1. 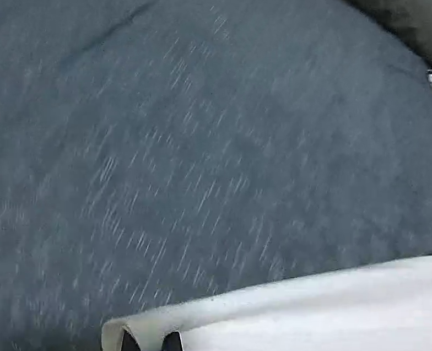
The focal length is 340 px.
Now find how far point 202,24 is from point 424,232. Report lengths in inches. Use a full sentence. The distance from point 424,232 to point 202,24 is 12.1 in.
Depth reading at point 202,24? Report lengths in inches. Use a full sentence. The scene depth at point 202,24 is 13.6 in.
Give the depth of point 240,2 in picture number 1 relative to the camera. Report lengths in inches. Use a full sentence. Along the camera's viewing axis, point 240,2 in picture number 1 is 16.3 in out.
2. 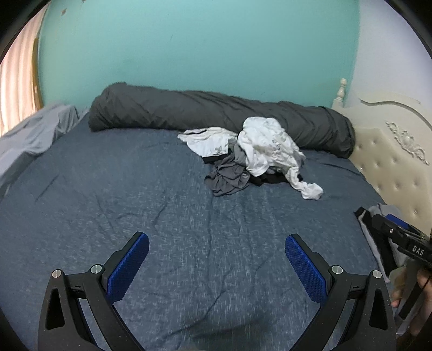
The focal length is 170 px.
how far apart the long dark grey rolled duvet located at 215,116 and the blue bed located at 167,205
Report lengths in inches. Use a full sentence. The long dark grey rolled duvet located at 215,116 and the blue bed located at 167,205 sit about 19.8 in from each other.
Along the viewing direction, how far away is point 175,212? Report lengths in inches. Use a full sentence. Point 175,212 lies at roughly 16.2 in from the camera.
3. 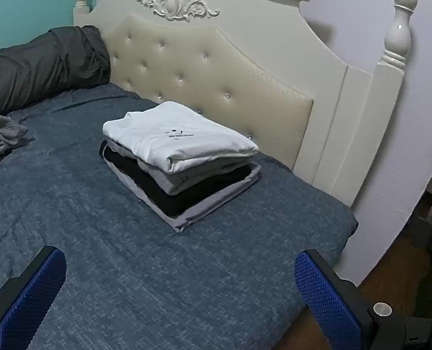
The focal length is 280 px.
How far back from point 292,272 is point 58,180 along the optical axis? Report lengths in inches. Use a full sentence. The offset in depth of point 58,180 relative to point 292,272 is 4.3 in.
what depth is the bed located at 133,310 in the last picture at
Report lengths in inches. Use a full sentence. Looking through the camera, the bed located at 133,310 in the last picture is about 14.4 in away.
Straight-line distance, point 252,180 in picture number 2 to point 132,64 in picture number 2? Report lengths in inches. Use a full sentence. The vector from point 252,180 in picture number 2 to point 132,64 in picture number 2 has a length of 34.2 in.
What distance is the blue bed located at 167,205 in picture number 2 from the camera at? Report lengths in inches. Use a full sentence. The camera is separated from the blue bed located at 167,205 in picture number 2 by 16.7 in.
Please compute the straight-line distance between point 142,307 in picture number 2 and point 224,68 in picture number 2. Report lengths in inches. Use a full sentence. Point 142,307 in picture number 2 and point 224,68 in picture number 2 are 40.6 in apart.
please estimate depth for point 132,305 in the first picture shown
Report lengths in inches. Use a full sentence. The camera sees point 132,305 in the first picture shown at a depth of 6.4 in.
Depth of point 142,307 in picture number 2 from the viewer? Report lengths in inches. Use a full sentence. Seen from the camera, point 142,307 in picture number 2 lies at a depth of 8.9 in.
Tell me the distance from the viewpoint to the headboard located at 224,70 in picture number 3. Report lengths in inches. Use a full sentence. The headboard located at 224,70 in picture number 3 lies at roughly 26.7 in from the camera.
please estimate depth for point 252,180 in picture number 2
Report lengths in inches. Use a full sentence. Seen from the camera, point 252,180 in picture number 2 lies at a depth of 20.3 in.
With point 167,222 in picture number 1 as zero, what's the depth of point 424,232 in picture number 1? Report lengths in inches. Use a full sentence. The additional distance from the camera to point 424,232 in picture number 1, beyond point 167,222 in picture number 1, is 3.7 in.
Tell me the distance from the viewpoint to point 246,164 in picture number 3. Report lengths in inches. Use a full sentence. Relative to the camera, point 246,164 in picture number 3 sits at a depth of 23.5 in.
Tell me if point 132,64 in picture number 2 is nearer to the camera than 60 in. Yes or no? yes
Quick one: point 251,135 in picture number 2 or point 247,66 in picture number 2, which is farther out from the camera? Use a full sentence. As for point 247,66 in picture number 2 and point 251,135 in picture number 2, the farther away is point 247,66 in picture number 2.
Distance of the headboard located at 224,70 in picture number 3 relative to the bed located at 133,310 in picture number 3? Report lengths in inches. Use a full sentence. The actual distance between the bed located at 133,310 in picture number 3 and the headboard located at 224,70 in picture number 3 is close to 22.6 in.
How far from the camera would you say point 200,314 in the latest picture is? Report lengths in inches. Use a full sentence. From the lens, point 200,314 in the latest picture is about 14.8 in away.
